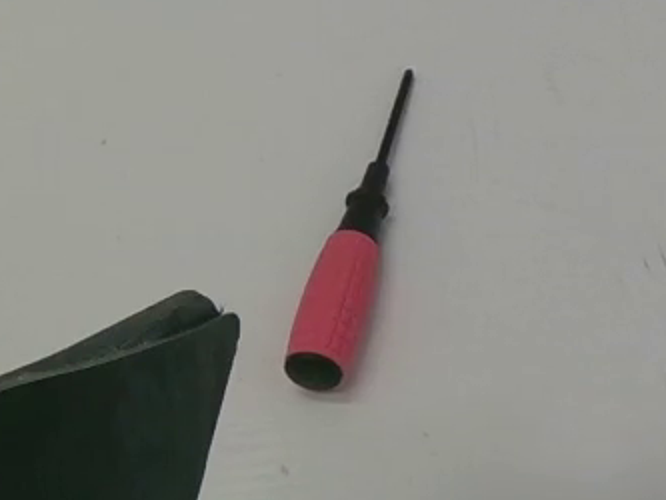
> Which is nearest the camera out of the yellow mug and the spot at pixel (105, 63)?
No yellow mug in this image.
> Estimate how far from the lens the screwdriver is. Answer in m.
0.288
